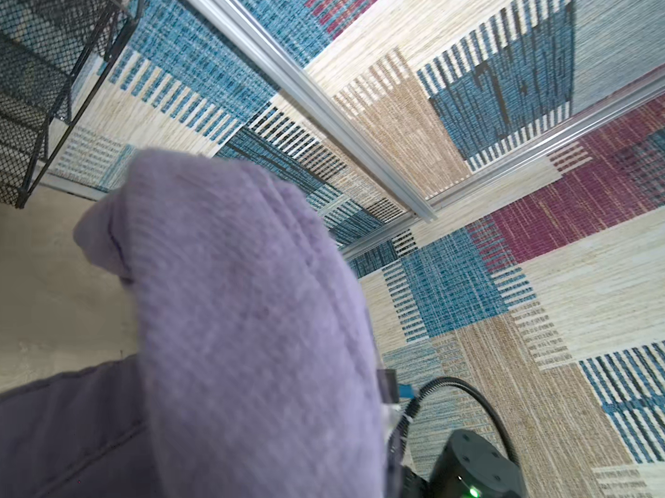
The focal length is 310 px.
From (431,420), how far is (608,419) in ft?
2.513

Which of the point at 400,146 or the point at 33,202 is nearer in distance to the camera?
the point at 33,202

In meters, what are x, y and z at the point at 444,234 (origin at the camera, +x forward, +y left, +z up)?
(0.876, -0.295, 0.039)

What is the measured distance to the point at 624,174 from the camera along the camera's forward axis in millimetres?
691

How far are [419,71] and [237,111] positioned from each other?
302 millimetres

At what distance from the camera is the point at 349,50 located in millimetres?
443

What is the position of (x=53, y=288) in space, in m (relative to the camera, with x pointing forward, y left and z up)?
(0.394, 0.389, -0.051)

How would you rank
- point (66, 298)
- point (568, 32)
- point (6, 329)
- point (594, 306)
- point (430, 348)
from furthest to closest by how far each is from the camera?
point (430, 348), point (594, 306), point (568, 32), point (66, 298), point (6, 329)

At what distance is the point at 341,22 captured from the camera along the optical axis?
1.335 feet

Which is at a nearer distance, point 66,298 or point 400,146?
point 66,298

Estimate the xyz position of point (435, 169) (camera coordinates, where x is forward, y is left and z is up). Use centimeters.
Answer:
(76.8, -24.1, 18.1)

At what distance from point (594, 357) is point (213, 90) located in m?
0.825

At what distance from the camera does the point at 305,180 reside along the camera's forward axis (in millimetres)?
684

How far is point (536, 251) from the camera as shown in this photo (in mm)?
752

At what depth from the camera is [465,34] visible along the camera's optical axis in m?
0.473

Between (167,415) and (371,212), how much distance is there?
82.6cm

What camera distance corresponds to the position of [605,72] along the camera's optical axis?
0.627 m

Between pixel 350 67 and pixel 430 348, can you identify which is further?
pixel 430 348

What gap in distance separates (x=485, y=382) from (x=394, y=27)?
0.707 m

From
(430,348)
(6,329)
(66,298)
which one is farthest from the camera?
(430,348)

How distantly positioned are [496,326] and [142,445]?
823mm

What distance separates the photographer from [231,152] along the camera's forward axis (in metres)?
0.557

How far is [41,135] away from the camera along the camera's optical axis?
1.236ft
